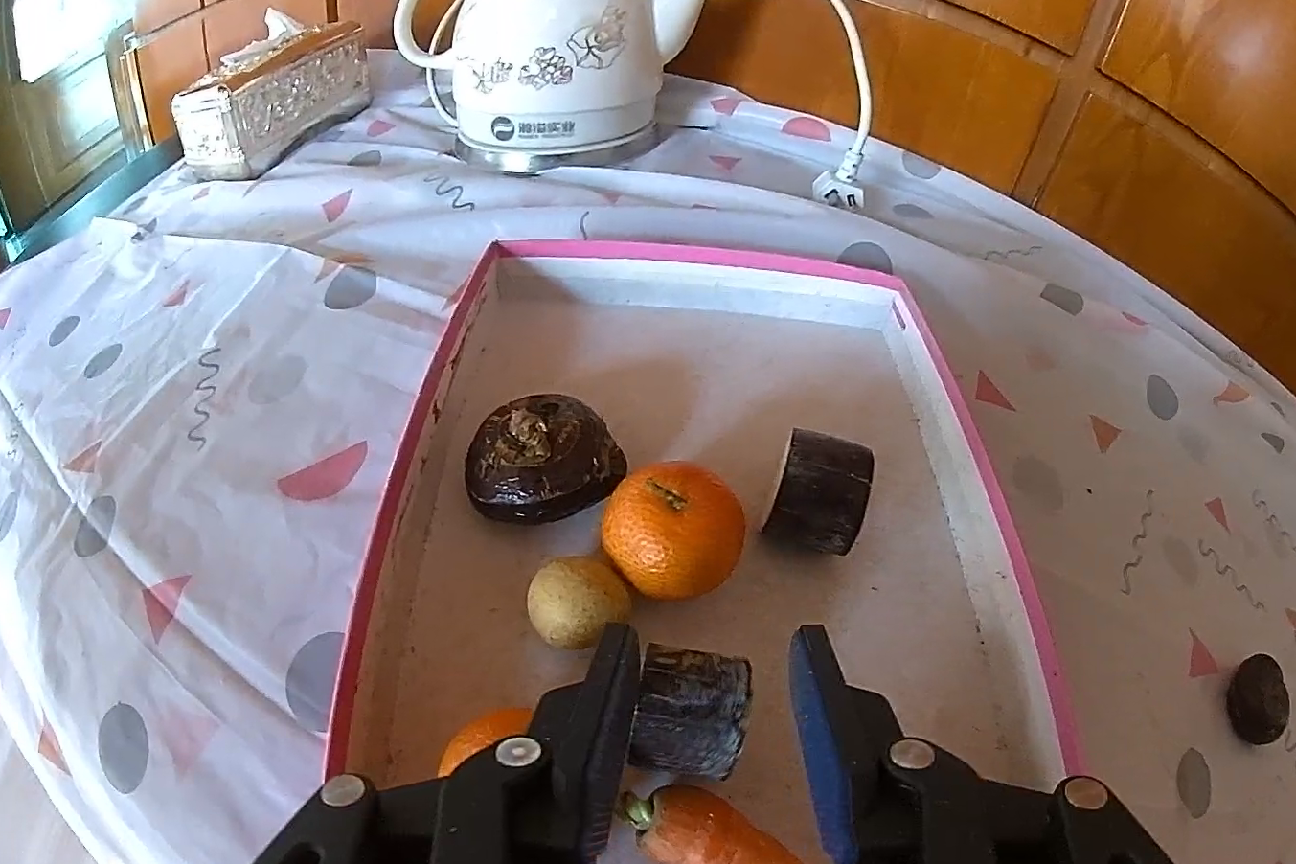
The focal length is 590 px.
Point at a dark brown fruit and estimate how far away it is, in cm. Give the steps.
Location: (542, 455)
Opposite edges: (467, 493), (607, 426)
Span in pixels = sqrt((607 - 467)**2 + (493 - 426)**2) = 155 px
Physical span ~ 4.7 cm
Distance from the camera = focal length * physical span / span in pixels = 590 * 4.7 / 155 = 17.9 cm
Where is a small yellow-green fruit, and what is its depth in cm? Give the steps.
Location: (574, 594)
Opposite edges: (535, 629), (614, 571)
Span in pixels = sqrt((614 - 535)**2 + (629 - 571)**2) = 98 px
Physical span ~ 2.6 cm
Distance from the camera = focal length * physical span / span in pixels = 590 * 2.6 / 98 = 15.7 cm
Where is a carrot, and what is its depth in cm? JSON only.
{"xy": [692, 831], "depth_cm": 11.5}
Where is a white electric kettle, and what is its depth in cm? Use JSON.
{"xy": [558, 54], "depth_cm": 27.2}
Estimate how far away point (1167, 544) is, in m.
0.233
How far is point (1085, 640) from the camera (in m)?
0.190
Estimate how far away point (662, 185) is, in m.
0.302
